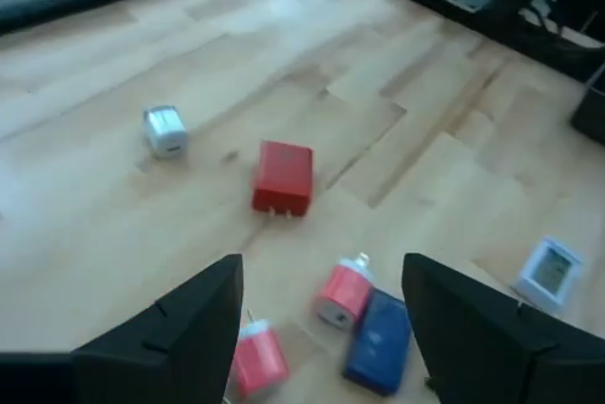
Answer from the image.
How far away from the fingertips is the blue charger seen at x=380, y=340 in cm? About 16.3 centimeters straight-line.
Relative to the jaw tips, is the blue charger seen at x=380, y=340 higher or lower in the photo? In the photo, the blue charger seen at x=380, y=340 appears lower than the jaw tips.
